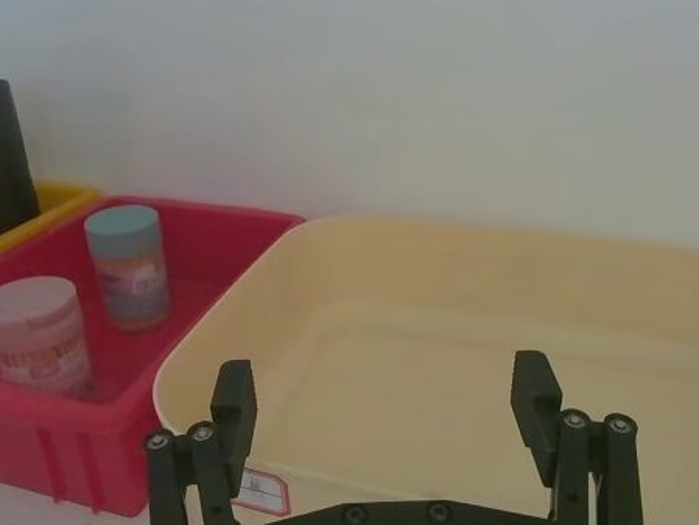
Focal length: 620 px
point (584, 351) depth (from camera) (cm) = 41.0
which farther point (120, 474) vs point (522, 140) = point (522, 140)
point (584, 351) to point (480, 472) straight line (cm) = 13.4
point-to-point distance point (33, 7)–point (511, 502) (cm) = 48.7
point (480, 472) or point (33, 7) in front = point (480, 472)
